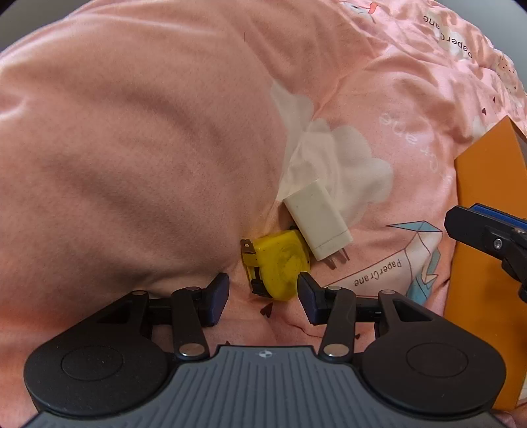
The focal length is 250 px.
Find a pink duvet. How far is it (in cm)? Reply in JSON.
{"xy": [131, 148], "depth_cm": 7.8}
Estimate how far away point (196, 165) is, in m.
0.104
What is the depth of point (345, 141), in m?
0.208
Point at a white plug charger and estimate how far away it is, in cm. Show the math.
Location: (316, 220)
Endpoints: (301, 189), (337, 251)
Apparent size = sqrt((337 - 301)^2 + (251 - 189)^2) = 72 px
Actual size ≈ 5.2 cm
Depth = focal length * actual size / apparent size = 250 * 5.2 / 72 = 18.1 cm
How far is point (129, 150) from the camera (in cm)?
7.8
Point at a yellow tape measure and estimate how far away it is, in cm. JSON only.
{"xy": [276, 263], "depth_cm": 16.1}
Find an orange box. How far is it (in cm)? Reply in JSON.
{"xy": [474, 184], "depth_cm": 20.1}
